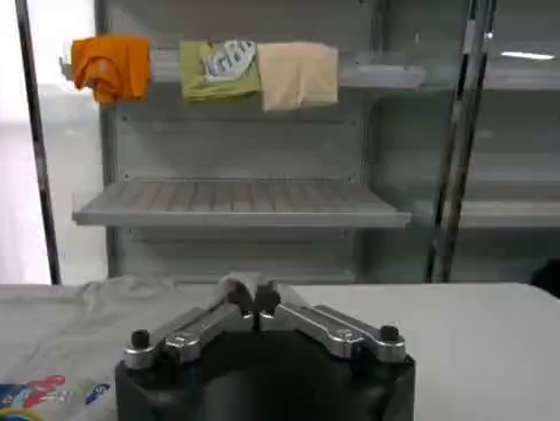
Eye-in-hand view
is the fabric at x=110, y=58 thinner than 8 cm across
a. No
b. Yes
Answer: a.
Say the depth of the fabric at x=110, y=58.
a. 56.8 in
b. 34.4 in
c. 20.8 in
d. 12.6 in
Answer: b.
